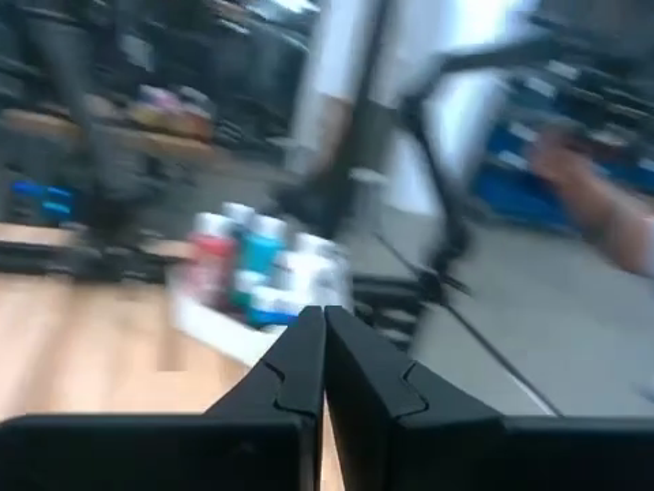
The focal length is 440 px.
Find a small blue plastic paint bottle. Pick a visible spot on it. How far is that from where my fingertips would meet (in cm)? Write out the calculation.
Where the fingertips would meet: pixel (331, 327), depth ≈ 11.0 cm
Small blue plastic paint bottle: pixel (265, 243), depth ≈ 59.3 cm
Forward = object depth − fingertip depth = 59.3 − 11.0 = 48.3 cm
Right of the fingertips ≈ -4.4 cm
Down from the fingertips ≈ -2.8 cm
Total distance = √(forward² + right² + down²) = √(48.3² + (-4.4)² + (-2.8)²) = 48.6 cm
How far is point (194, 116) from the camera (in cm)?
202.2
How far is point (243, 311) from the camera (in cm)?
57.1
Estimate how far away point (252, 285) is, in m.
0.558
